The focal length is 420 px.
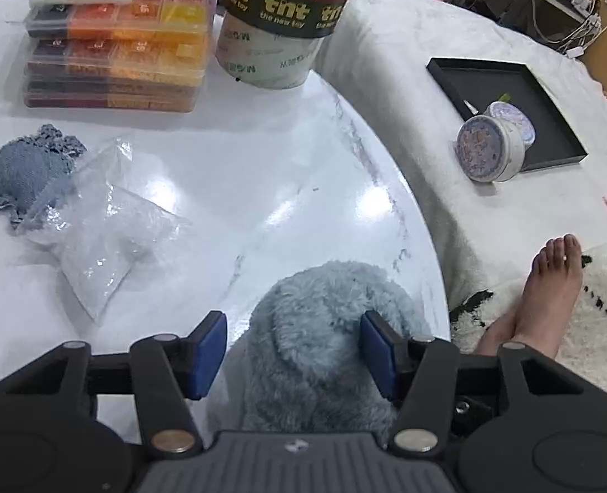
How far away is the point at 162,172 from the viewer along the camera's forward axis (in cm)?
24.6

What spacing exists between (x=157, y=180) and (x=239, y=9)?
5.51 inches

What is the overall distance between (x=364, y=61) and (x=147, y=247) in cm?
85.9

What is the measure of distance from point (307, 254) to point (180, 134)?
0.12 meters

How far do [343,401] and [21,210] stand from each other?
191 mm

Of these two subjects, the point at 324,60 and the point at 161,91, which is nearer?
the point at 161,91

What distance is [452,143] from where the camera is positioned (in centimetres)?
80.5

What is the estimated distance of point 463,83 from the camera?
93.8 centimetres

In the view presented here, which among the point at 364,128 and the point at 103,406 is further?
the point at 364,128

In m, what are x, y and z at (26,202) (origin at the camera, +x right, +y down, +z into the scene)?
(-0.151, -0.022, 0.189)

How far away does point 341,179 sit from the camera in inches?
11.47

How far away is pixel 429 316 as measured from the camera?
10.04 inches

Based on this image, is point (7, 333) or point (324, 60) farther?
point (324, 60)

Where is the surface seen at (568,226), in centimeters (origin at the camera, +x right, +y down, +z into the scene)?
(62.1, -3.8, 82.6)

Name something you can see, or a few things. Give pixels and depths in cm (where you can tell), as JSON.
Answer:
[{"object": "clear plastic bag", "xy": [110, 229]}, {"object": "fluffy grey plush toy", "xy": [321, 340], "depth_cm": 14.2}, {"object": "black tray", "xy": [505, 100]}, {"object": "white marble table", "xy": [244, 162], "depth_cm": 27.1}]

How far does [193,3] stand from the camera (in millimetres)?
249

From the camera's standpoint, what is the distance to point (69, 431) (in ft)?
0.19

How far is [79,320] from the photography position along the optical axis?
0.604 feet
